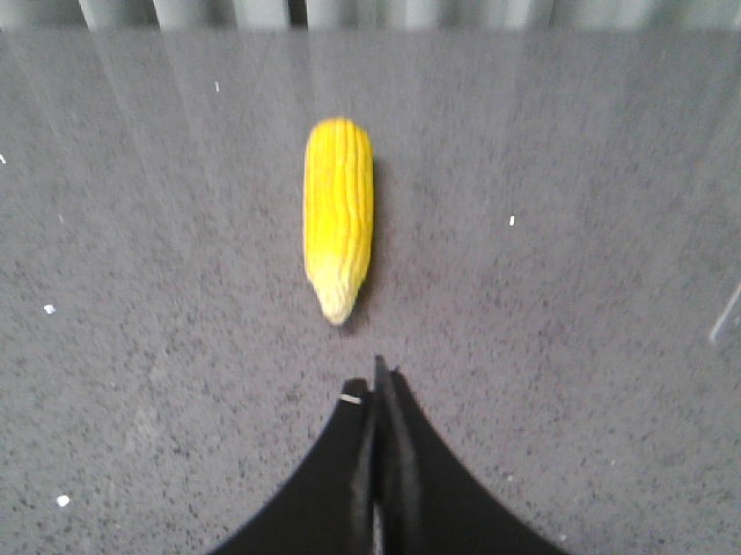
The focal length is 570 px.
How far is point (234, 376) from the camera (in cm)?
33.3
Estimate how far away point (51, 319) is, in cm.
36.2
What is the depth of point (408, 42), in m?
0.631
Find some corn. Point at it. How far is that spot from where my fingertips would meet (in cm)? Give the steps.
Where the fingertips would meet: at (381, 420), depth: about 11.7 cm
Corn: at (338, 179), depth: about 38.5 cm
Forward = object depth - fingertip depth = 38.5 - 11.7 = 26.8 cm
Right of the fingertips: about -2.2 cm
Down from the fingertips: about -8.9 cm
Total distance = sqrt(forward^2 + right^2 + down^2) = sqrt(26.8^2 + (-2.2)^2 + (-8.9)^2) = 28.3 cm
